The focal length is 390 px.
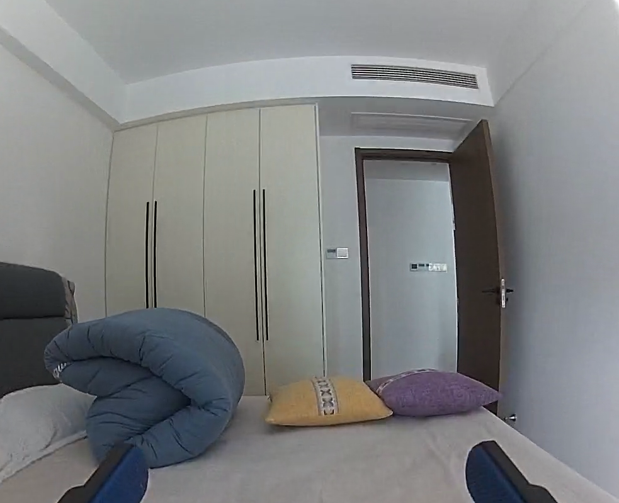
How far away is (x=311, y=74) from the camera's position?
329.9 cm

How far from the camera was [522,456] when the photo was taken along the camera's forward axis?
2.415 feet

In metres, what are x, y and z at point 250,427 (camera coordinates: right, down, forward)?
(-0.184, 0.537, 1.111)

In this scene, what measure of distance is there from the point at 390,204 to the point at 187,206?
2123 mm

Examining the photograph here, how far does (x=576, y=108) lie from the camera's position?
208.6cm

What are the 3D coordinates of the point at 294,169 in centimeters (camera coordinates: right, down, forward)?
(-12.0, -66.7, 312.8)

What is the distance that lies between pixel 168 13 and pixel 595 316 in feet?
12.295

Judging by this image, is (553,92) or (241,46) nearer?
(553,92)

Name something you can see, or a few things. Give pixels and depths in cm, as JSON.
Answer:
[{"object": "yellow cushion", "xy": [327, 401], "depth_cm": 115.5}, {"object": "brown door", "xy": [484, 259], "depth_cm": 315.7}, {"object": "purple cushion", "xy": [434, 395], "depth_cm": 114.9}, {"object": "rolled blue duvet", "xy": [153, 384], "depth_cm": 87.5}, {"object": "cream wardrobe", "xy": [216, 241], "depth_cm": 294.6}]

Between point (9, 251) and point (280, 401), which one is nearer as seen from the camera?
point (280, 401)

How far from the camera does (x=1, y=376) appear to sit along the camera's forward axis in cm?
108.1

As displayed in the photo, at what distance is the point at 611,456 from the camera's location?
1.577 meters

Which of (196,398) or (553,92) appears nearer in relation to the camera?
(196,398)

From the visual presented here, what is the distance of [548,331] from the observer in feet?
7.928

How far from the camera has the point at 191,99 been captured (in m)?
3.186

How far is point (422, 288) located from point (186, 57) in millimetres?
3260

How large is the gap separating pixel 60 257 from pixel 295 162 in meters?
1.926

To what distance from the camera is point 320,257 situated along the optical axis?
3.026 m
